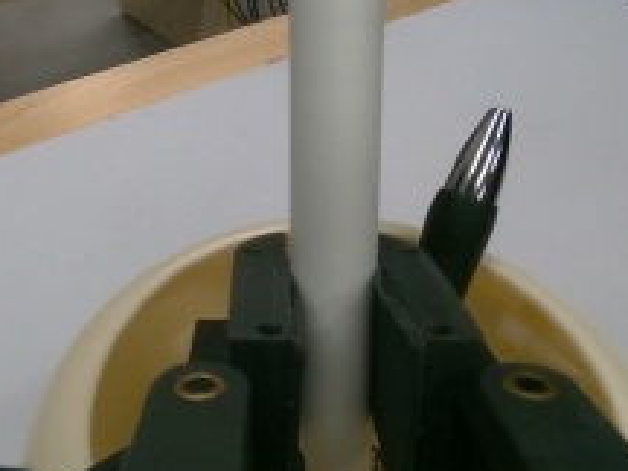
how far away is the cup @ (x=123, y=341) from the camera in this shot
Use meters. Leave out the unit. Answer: 0.103
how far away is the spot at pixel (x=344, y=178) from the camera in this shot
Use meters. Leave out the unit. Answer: 0.088
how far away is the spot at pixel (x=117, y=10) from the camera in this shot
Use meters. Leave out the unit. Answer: 2.065
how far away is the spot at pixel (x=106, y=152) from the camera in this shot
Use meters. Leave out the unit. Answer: 0.315
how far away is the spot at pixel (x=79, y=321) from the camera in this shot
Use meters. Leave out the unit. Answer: 0.230
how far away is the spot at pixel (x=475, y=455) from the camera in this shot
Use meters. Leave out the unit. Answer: 0.076
